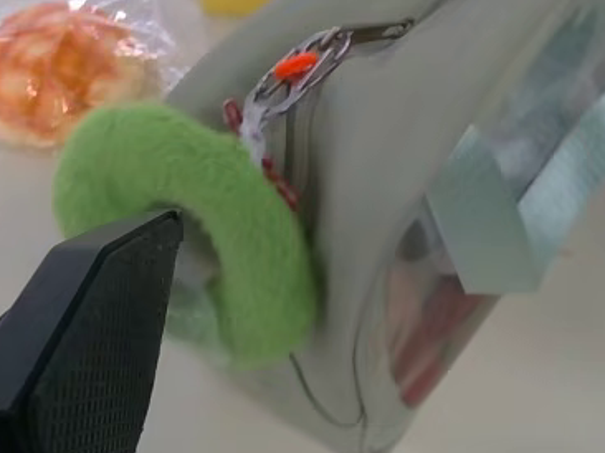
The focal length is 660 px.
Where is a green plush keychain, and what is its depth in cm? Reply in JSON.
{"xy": [134, 159], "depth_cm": 13.1}
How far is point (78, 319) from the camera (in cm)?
6.7
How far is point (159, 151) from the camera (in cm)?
13.1
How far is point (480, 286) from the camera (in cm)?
20.7
